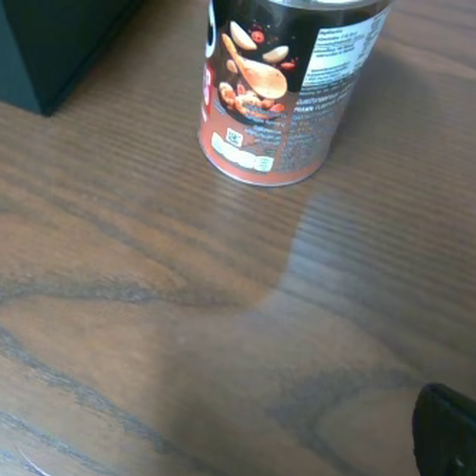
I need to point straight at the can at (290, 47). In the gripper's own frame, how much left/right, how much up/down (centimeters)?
Right by 3.5 cm, then up by 7.0 cm.
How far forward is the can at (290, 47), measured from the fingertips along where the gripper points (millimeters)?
About 98 mm.
